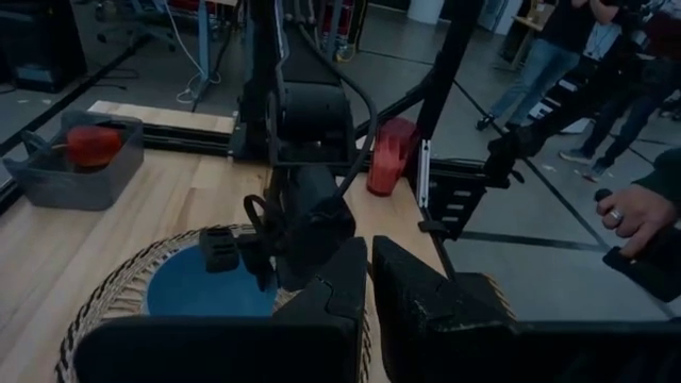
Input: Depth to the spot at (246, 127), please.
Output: Approximately 80.1 cm.
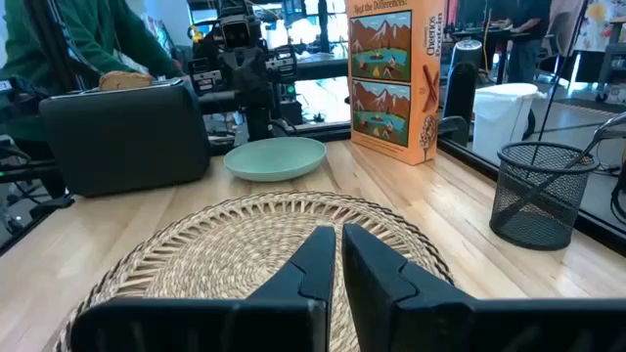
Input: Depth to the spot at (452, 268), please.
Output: Approximately 33.0 cm.
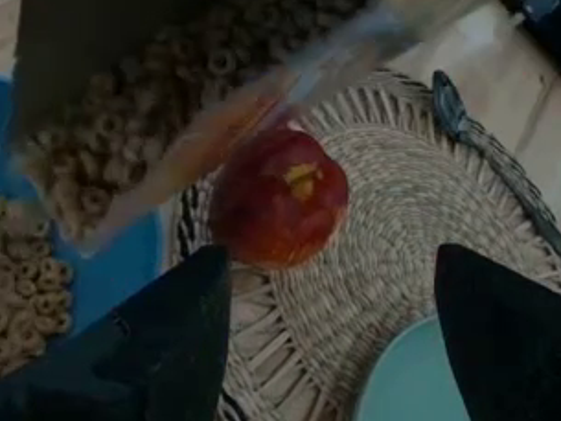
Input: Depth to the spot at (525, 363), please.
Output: Approximately 7.6 cm.
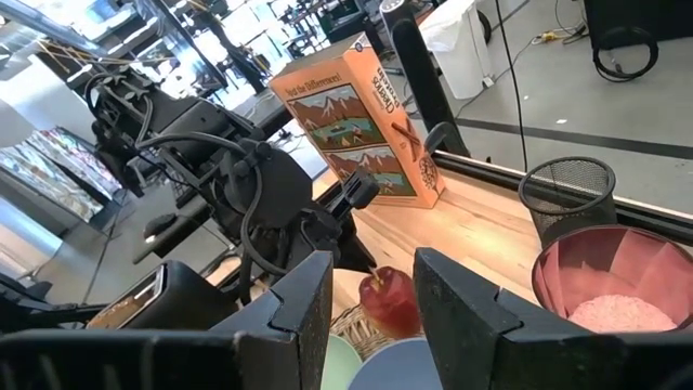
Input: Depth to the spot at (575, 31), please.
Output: Approximately 255.2 cm.
